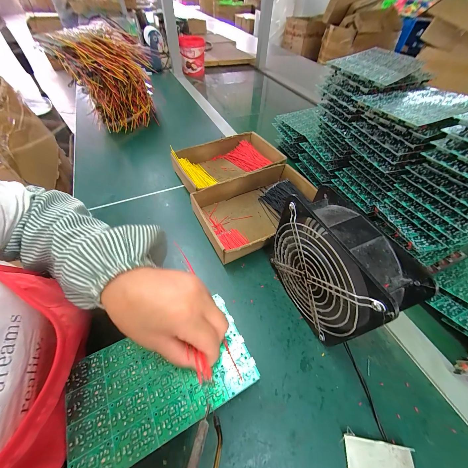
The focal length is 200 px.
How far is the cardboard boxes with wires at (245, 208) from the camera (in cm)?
43.5
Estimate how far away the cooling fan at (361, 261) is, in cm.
25.4
